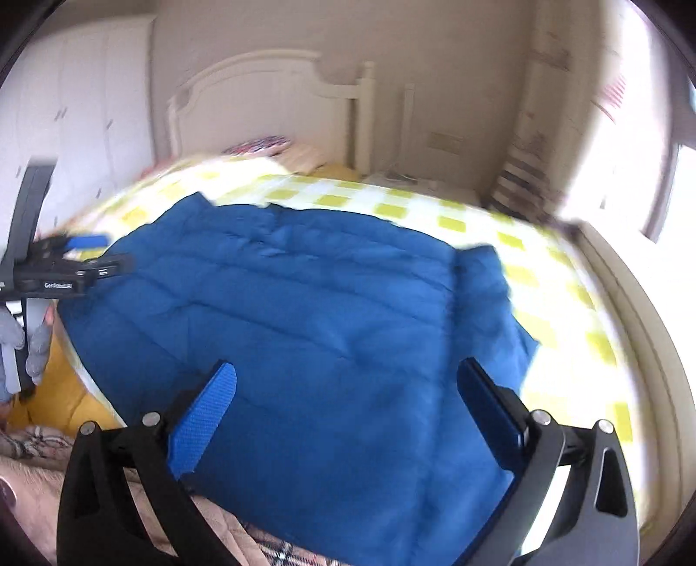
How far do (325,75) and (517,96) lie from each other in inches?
35.52

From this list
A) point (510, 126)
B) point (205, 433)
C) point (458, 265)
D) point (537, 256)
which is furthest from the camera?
point (510, 126)

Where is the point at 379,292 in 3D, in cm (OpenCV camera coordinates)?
(2.5, 0.4, 21.3)

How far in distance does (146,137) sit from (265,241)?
2384mm

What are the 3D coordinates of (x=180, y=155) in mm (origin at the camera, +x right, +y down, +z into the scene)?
(-1246, -984, 1548)

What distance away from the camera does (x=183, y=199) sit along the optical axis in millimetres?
379

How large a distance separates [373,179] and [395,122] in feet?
1.039

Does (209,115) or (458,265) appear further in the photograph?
(209,115)

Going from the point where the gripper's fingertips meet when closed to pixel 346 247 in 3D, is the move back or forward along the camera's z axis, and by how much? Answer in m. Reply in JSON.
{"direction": "forward", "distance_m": 0.126}

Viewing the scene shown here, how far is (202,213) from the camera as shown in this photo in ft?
1.172

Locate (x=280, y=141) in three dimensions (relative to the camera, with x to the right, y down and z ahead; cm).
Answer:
(-31.5, -67.9, 110.1)

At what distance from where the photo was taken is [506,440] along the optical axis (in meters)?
0.064

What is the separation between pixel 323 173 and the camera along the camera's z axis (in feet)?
3.747

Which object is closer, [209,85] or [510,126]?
[510,126]

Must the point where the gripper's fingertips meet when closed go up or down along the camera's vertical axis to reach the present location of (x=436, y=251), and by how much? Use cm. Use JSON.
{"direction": "up", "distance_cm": 7.4}

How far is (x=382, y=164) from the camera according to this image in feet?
3.967

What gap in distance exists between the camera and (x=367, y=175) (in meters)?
1.191

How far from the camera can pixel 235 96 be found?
1.178m

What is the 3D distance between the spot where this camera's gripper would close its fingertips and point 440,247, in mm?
195

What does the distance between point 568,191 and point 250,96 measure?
1.532 meters

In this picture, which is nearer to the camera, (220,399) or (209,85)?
(220,399)

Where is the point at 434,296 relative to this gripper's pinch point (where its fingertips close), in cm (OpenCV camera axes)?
(7.2, -2.9, 9.0)

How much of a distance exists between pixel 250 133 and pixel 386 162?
31.75 inches

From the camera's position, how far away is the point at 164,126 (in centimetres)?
146.6

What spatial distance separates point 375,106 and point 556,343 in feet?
3.997

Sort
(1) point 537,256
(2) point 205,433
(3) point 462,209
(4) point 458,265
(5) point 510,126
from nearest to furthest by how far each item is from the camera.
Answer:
(2) point 205,433 → (4) point 458,265 → (1) point 537,256 → (3) point 462,209 → (5) point 510,126

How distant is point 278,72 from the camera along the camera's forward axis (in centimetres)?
103.7
